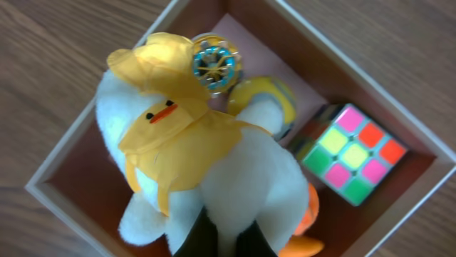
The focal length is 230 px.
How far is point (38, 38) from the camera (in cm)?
23.2
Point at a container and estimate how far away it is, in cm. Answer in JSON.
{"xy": [43, 187], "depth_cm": 15.1}
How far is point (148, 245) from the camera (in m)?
0.180
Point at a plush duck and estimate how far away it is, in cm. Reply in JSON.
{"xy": [184, 135], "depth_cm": 9.9}
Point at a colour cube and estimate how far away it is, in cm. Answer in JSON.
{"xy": [353, 154], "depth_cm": 17.0}
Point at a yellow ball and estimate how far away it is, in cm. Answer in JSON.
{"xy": [253, 88], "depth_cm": 18.1}
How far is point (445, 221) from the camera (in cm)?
22.8
